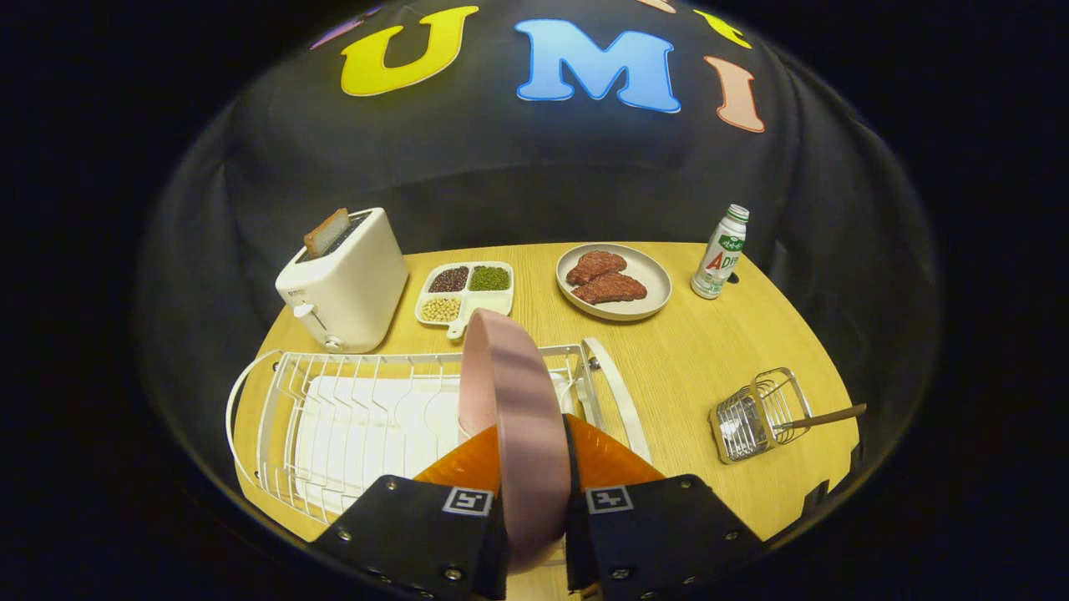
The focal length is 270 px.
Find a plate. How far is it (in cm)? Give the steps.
Pixel: (644, 270)
Edges: (556, 267), (670, 296)
Apparent span = sqrt((670 - 556)**2 + (296 - 267)**2) = 118 px
Physical span ~ 20.4 cm
Depth = focal length * physical span / apparent span = 270 * 20.4 / 118 = 46.7 cm
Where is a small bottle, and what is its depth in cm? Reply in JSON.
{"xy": [729, 236], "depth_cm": 33.9}
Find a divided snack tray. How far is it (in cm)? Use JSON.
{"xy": [491, 299], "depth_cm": 42.4}
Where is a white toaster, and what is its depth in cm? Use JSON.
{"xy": [339, 286], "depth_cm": 26.3}
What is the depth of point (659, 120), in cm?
41.8
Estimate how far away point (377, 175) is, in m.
0.432
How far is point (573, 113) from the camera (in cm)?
40.9
